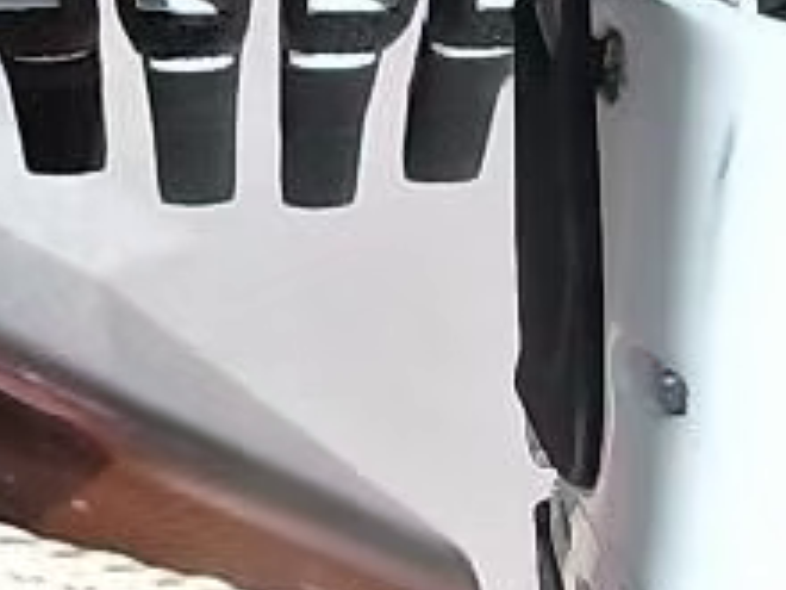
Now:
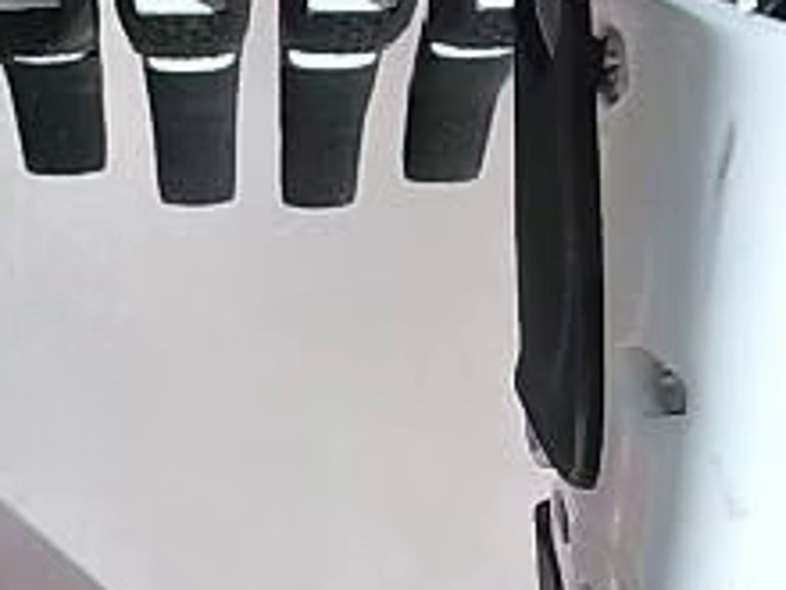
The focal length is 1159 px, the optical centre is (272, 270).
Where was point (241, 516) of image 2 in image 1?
[477, 425]
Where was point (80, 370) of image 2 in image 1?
[300, 261]
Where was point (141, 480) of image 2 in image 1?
[368, 380]
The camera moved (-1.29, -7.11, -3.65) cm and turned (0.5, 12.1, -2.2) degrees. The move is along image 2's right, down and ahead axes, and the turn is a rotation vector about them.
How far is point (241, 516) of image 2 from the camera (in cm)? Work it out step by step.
Same point in image 1: (477, 425)
Lens distortion: small
Corrected for the turn = (477, 425) rotated by (-0.5, -12.1, 2.2) degrees = (224, 436)
Disparity in y = 436 - 516 = -80 px
Pixels from centre = 436 - 270 = 166 px
Depth = (focal length * move down - pixels from centre * move ahead) / disparity = (1159 * (-7.11) - 166 * (-3.65)) / (-80) = (-8240.49 - (-605.9)) / (-80) = -7634.59 / (-80) = 95.4 cm
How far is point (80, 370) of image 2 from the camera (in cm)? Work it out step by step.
Same point in image 1: (300, 261)
Lens distortion: small
Corrected for the turn = (300, 261) rotated by (-0.5, -12.1, 2.2) degrees = (53, 267)
Disparity in y = 267 - 370 = -103 px
Pixels from centre = 267 - 270 = -3 px
Depth = (focal length * move down - pixels from centre * move ahead) / disparity = (1159 * (-7.11) - (-3) * (-3.65)) / (-103) = (-8240.49 - 10.95) / (-103) = -8251.44 / (-103) = 80.1 cm
